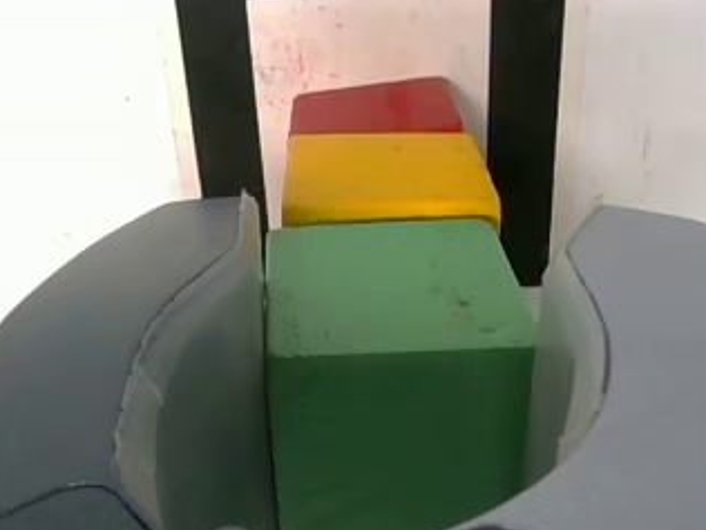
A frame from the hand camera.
What's the camera depth reading for the red cube at <378, 108> (cm)? Digits only.
21.6
How far does the camera sit from the surface at <184, 175> (cm)? Digits only.
24.3
So is the surface at <611, 157> further from the camera than 34 centimetres, would you say? (yes/no)
no
